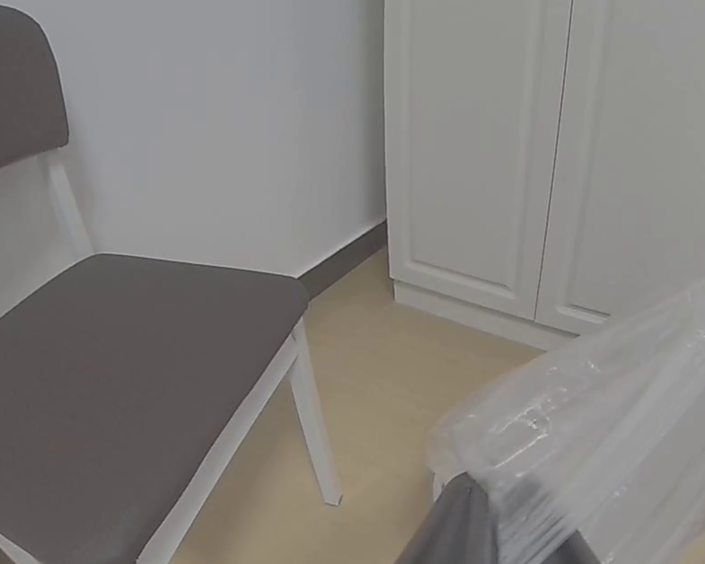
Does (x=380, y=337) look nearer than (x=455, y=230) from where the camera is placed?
No

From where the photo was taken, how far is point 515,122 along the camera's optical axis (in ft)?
2.69

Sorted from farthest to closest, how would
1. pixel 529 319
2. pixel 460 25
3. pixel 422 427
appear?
pixel 529 319, pixel 422 427, pixel 460 25

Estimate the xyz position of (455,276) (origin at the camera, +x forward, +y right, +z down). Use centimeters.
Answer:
(109.5, 24.2, -1.3)

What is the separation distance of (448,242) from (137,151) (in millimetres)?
670

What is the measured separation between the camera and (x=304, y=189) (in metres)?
1.19

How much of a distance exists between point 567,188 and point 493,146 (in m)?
0.17

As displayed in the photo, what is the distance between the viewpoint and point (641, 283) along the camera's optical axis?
2.617ft

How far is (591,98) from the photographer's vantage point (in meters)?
0.70

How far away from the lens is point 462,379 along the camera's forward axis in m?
1.01

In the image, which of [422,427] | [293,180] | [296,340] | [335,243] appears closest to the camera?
[296,340]

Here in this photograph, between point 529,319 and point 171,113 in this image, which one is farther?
point 529,319

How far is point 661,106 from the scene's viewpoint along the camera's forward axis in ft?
2.06

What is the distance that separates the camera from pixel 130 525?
317mm

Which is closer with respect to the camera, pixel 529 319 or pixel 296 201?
pixel 529 319

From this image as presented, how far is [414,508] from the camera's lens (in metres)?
0.76

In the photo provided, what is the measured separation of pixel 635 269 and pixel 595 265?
0.08 metres

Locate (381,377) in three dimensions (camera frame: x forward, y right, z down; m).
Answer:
(1.044, 0.059, 0.213)

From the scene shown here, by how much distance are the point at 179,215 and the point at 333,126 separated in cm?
47.9

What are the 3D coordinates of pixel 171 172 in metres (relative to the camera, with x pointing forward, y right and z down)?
(0.885, -0.350, -0.199)

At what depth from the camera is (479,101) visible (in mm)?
848

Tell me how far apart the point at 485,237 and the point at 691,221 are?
439 mm

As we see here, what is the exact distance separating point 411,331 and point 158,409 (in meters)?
0.82
